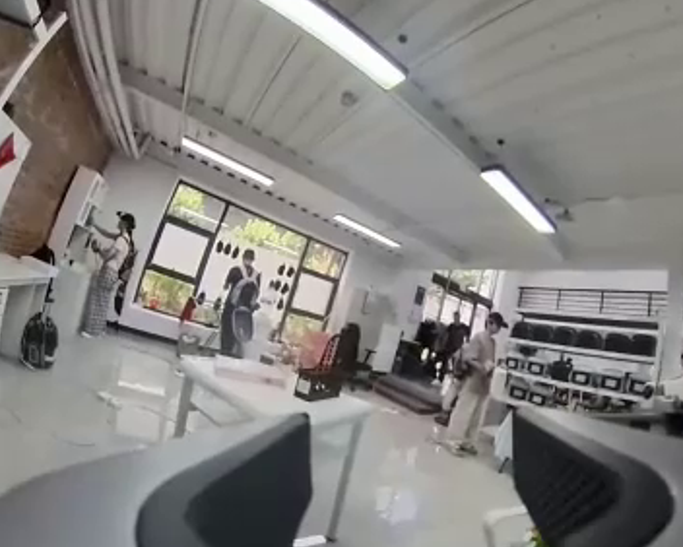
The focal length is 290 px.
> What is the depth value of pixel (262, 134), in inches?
131 in
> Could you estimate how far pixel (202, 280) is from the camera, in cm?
467 cm
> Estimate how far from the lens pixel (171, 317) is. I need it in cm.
460 cm
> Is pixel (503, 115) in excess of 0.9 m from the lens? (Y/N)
Y
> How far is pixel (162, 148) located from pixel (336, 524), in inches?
210 in
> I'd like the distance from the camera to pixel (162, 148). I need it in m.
4.34 m
